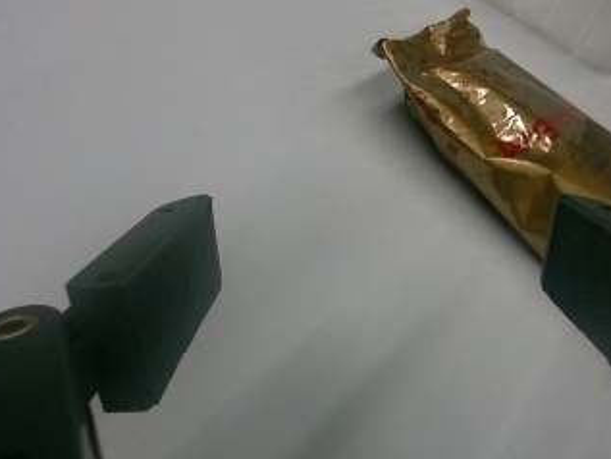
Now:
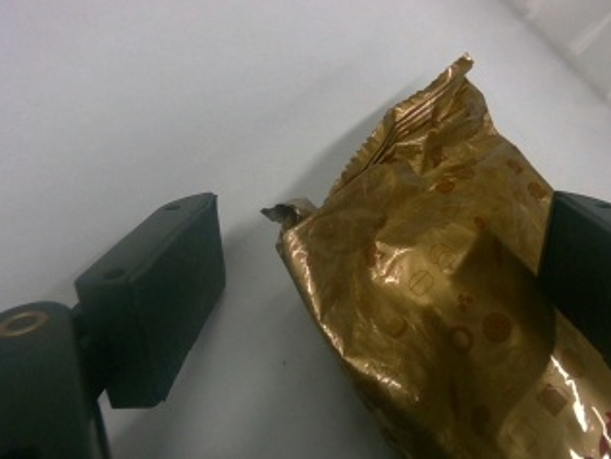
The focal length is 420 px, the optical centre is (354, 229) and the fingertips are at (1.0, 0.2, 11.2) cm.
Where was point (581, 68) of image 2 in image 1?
[550, 37]
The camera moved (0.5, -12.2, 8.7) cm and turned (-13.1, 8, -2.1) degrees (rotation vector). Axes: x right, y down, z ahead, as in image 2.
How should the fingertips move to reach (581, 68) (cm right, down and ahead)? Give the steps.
Match in image 1: (550, 37)
Lens distortion: small
Corrected for the turn = (550, 37) rotated by (13.1, -8, 2.1) degrees = (513, -71)
Shift in y = -71 − 68 = -139 px
Pixels from centre = -71 − 229 = -300 px
Depth = (focal length × move down − pixels from centre × move ahead) ÷ shift = (420 × (-12.2) − (-300) × 8.7) ÷ (-139) = (-5124 − (-2610)) ÷ (-139) = -2514 ÷ (-139) = 18.1 cm
Right of the camera = (x − centre x) × depth ÷ focal length = (581 − 354) × 18.1 ÷ 420 = 9.8 cm
Down from the camera = (y − centre y) × depth ÷ focal length = (68 − 229) × 18.1 ÷ 420 = -6.9 cm
Offset = (right, down, depth) − fingertips = (9.8, -6.9, 18.1) − (1.0, 0.2, 11.2) = (8.8, -7.1, 6.9) cm
Would closing now pinch that exact spot? no
